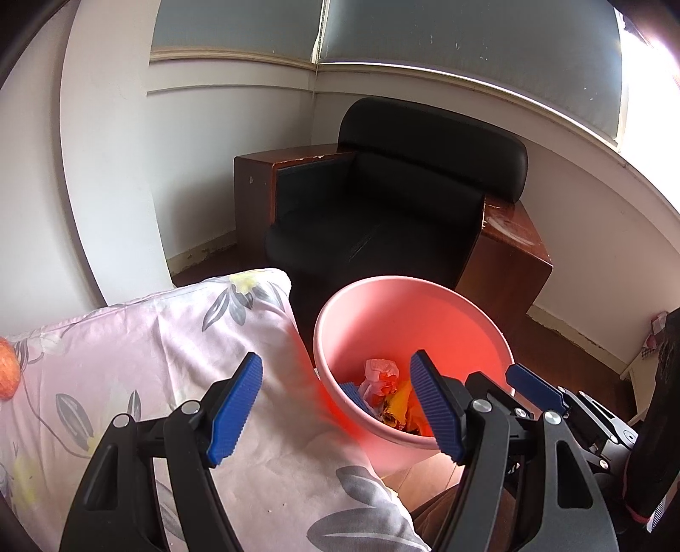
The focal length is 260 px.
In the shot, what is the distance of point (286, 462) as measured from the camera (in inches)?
6.90

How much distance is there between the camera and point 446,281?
0.636 m

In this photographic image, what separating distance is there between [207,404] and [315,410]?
148 mm

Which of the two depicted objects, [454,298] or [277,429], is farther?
[454,298]

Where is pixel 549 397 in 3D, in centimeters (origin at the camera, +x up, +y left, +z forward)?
(-7.4, -14.3, 12.2)

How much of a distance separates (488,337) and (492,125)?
1004 mm

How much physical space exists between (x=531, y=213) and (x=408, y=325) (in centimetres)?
99.7

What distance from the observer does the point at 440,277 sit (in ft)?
2.117

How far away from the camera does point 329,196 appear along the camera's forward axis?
940 millimetres

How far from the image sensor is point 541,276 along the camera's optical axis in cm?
40.7

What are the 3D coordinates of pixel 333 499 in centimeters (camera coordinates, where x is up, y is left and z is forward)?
(-16.1, 0.3, 15.2)

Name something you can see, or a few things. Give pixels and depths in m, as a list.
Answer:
- pink trash bin [425,306]: 0.342 m
- floral sheet [149,361]: 0.220 m

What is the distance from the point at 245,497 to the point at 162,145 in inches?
42.91

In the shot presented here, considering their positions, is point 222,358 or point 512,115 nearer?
point 222,358

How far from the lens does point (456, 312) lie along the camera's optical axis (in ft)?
1.055

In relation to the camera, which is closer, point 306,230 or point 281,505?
point 281,505

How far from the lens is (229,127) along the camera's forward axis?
928 mm

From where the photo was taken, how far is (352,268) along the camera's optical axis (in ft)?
2.109
